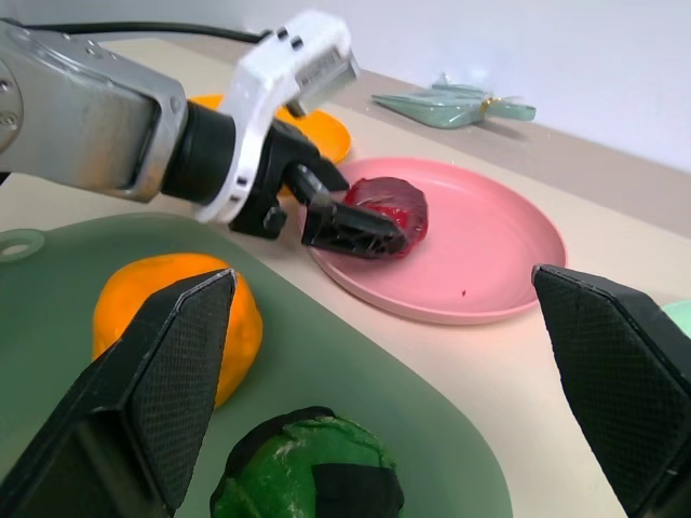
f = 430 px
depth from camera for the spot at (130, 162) Close to 18.1 cm.
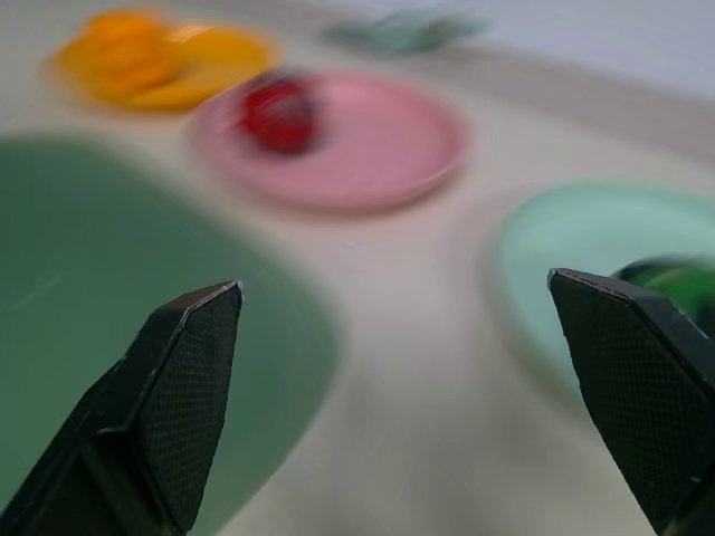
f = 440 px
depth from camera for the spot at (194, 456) Close to 7.2 cm.
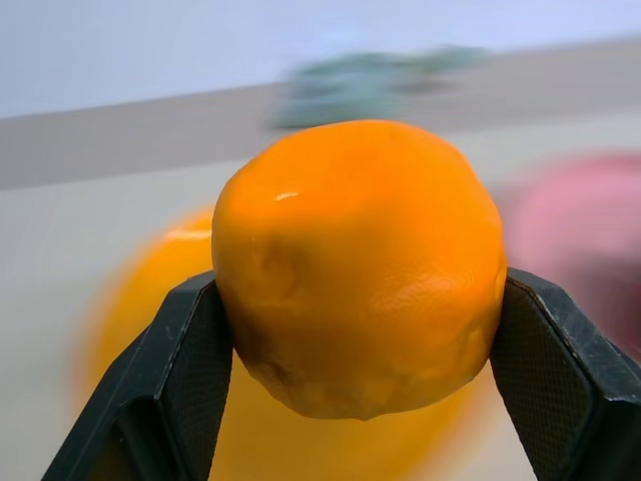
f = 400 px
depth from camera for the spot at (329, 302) Close to 6.8 cm.
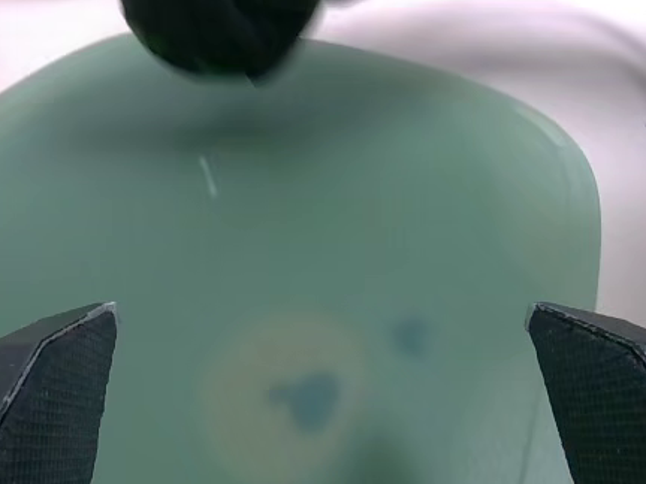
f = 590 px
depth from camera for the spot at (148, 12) Close to 16.4 cm.
